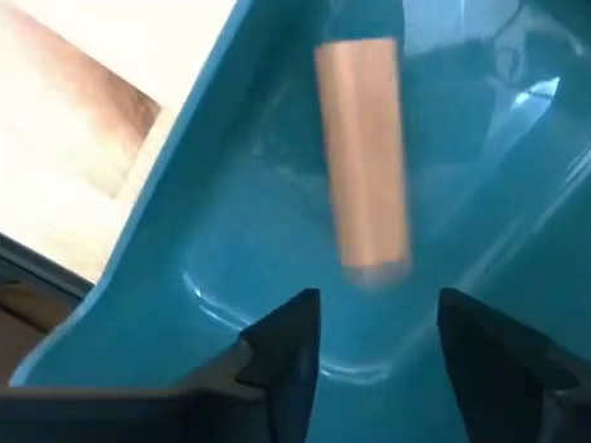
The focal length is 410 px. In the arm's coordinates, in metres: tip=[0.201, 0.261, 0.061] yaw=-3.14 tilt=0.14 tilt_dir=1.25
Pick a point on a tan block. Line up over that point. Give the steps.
Tan block: pixel (364, 152)
Spot straight below the gripper: (381, 226)
Offset right in the image: about -0.007 m
Offset up in the image: about 0.027 m
Image right, in the arm's axes = (cos(yaw), sin(yaw)) = (cos(-3.14), sin(-3.14)) = (-1.000, -0.002)
Image up, in the arm's axes = (-sin(yaw), cos(yaw)) = (0.002, -1.000)
Move = offset right * image right + offset up * image up = -0.007 * (-1.000, -0.002) + 0.027 * (0.002, -1.000) = (0.007, -0.027) m
Goal = tip + move = (0.201, 0.261) + (0.007, -0.027) = (0.208, 0.234) m
Distance to move = sqrt(0.007^2 + (-0.027)^2) = 0.028 m
Lined up before moving (within 0.02 m)? 0.028 >= 0.02, so no
